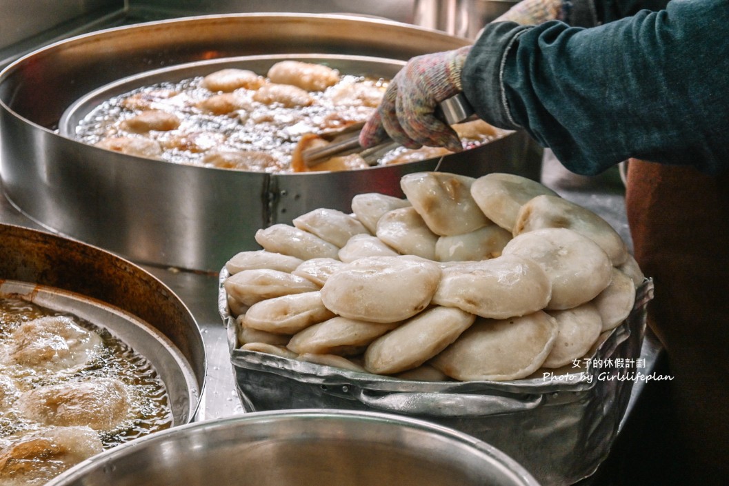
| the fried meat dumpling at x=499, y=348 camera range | 0.789 metres |
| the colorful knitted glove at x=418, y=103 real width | 0.087 metres |
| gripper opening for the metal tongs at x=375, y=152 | 0.039 metres |
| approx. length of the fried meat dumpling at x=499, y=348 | 0.086 metres |
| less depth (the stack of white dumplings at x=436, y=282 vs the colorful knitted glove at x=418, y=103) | the stack of white dumplings |
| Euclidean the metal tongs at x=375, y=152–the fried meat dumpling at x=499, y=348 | 0.521 metres |
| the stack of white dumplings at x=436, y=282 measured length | 0.294 metres |
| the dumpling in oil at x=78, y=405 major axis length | 0.088 metres |
